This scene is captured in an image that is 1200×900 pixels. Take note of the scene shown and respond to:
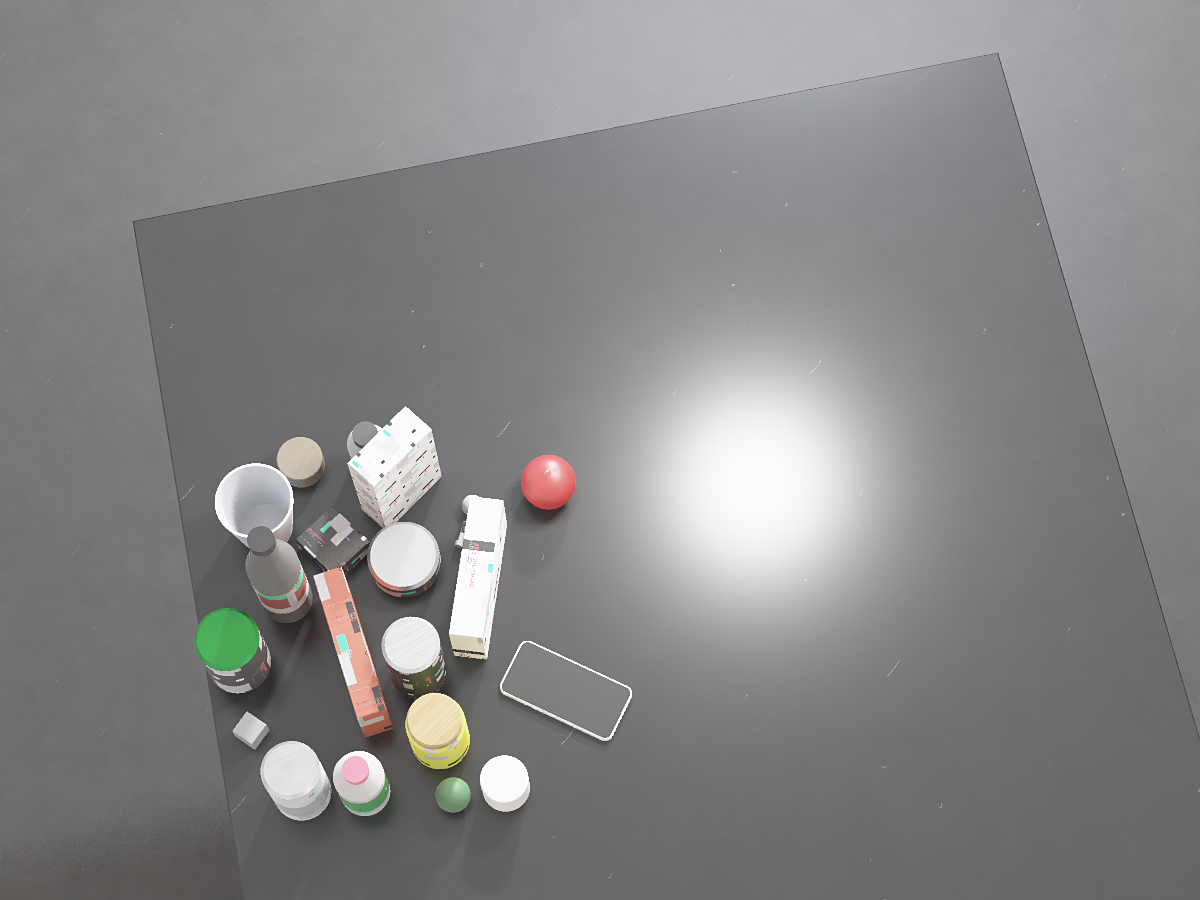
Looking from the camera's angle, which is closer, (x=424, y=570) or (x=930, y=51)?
(x=424, y=570)

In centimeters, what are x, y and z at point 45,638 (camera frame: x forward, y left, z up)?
(374.9, 79.9, -27.2)

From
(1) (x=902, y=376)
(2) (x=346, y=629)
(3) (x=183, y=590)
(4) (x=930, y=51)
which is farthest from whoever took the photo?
(4) (x=930, y=51)

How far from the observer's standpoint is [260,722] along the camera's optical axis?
9.807 feet

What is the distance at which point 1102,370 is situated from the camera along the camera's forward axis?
3.866 m

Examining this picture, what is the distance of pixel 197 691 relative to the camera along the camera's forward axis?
3.720 metres

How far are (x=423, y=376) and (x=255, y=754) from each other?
1.649ft

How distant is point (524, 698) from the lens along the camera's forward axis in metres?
3.015

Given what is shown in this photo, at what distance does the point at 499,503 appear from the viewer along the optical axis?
3.005m

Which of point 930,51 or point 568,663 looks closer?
point 568,663

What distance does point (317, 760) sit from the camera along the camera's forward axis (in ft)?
9.451

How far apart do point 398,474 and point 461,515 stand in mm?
147

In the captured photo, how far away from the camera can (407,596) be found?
120.44 inches

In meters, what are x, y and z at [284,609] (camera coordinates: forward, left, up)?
(3.005, 0.365, -0.184)

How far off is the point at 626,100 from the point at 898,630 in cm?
127.6

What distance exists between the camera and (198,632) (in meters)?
2.942

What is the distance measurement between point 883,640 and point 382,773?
0.606m
